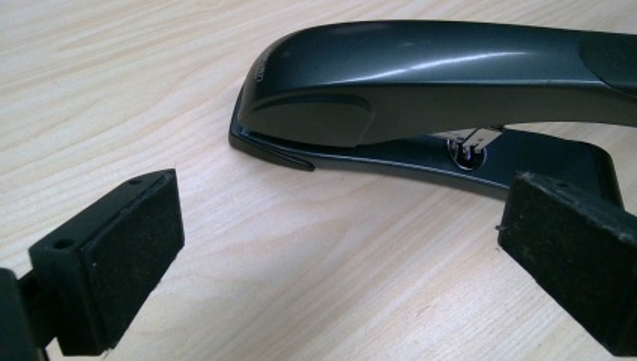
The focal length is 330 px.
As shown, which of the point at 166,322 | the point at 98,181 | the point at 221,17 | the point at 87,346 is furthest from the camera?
the point at 221,17

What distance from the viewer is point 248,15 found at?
23.2 centimetres

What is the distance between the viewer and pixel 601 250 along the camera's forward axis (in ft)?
0.21

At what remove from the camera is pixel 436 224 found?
18.7 centimetres

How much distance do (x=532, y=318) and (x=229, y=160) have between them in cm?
18.7

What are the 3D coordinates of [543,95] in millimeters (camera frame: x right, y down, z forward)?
(85, -32, 123)

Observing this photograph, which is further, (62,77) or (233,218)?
(62,77)

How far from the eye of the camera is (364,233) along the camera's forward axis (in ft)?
0.59

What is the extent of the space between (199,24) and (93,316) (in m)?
0.21

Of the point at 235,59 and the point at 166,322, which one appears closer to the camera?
the point at 166,322

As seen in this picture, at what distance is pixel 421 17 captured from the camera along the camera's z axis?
253mm

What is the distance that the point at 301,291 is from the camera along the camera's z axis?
6.47 inches

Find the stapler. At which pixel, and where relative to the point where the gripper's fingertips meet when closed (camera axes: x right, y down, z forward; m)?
(442, 83), offset (0.038, -0.044, 0.010)

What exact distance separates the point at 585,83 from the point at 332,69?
0.305 feet

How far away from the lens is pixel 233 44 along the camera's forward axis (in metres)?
0.22

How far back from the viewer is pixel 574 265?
0.234ft

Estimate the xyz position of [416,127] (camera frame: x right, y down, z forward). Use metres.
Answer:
(0.045, -0.025, 0.150)

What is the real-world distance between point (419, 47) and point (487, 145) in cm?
9.6
